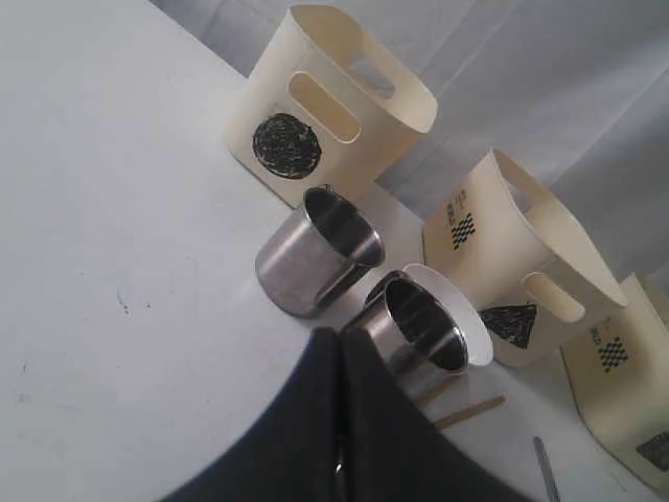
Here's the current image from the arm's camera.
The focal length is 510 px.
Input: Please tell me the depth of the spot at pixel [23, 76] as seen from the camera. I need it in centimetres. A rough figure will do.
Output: 40 cm
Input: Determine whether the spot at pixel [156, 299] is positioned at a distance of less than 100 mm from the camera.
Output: No
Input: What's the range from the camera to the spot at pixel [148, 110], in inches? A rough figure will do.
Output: 19 in
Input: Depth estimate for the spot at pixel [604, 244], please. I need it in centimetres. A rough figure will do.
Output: 81 cm
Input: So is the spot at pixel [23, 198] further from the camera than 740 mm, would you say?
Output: No
